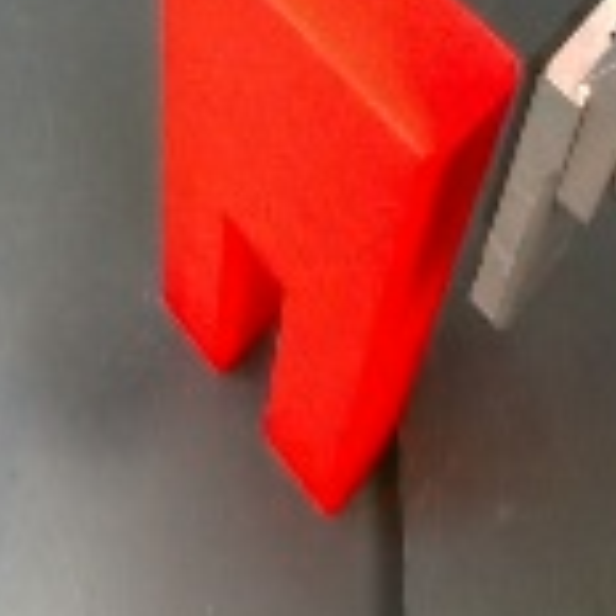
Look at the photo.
**Question:** How far into the scene is the point at (x=193, y=39), counting from the camera? (in inches) Round it. Format: JSON
**Answer:** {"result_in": 6}

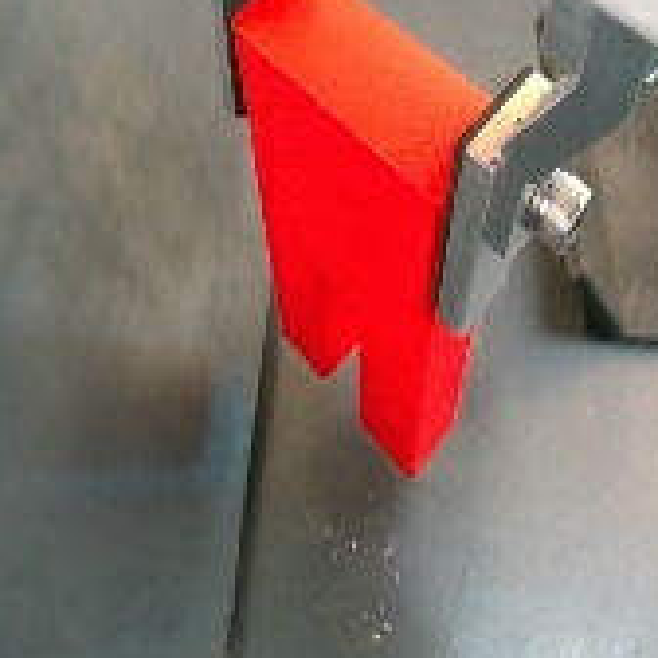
**Question:** How far into the scene is the point at (x=217, y=499), counting from the camera? (in inches) Round it. Format: JSON
**Answer:** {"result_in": 9}

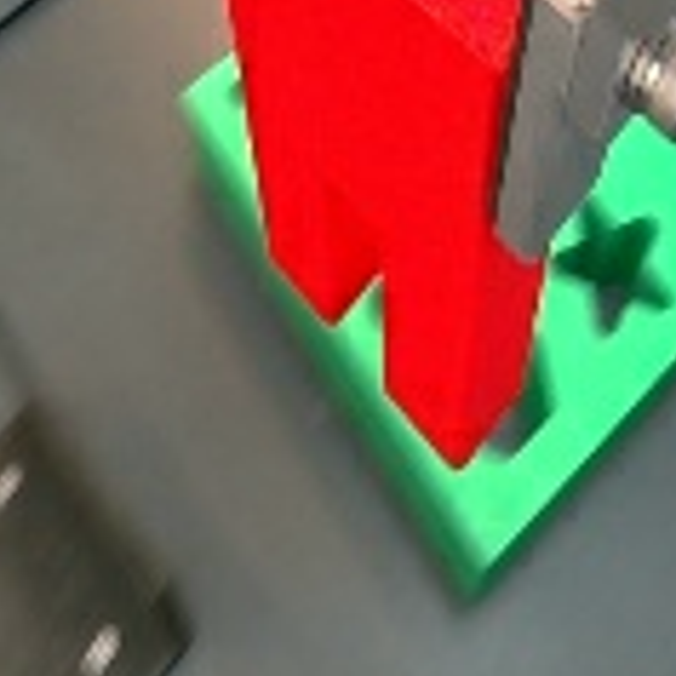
**Question:** How far into the scene is the point at (x=226, y=243), counting from the camera? (in inches) Round it. Format: JSON
**Answer:** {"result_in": 19}

